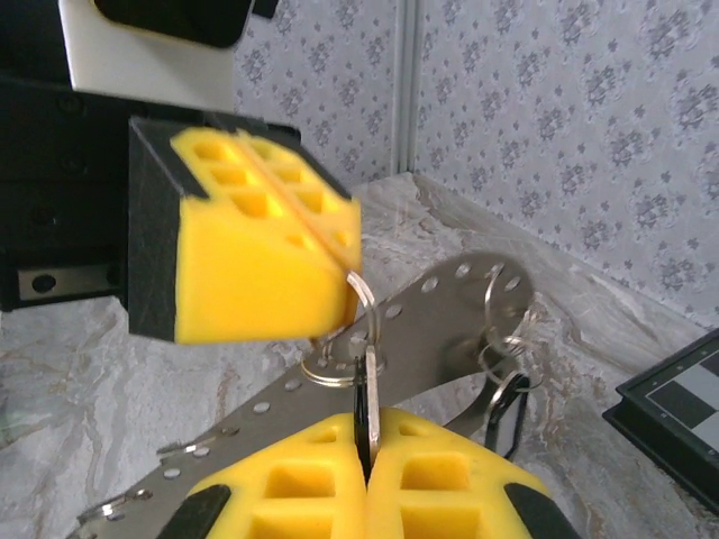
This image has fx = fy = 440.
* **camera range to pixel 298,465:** 7 cm.
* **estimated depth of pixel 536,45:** 62 cm.
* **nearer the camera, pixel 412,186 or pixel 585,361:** Pixel 585,361.
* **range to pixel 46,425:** 42 cm.
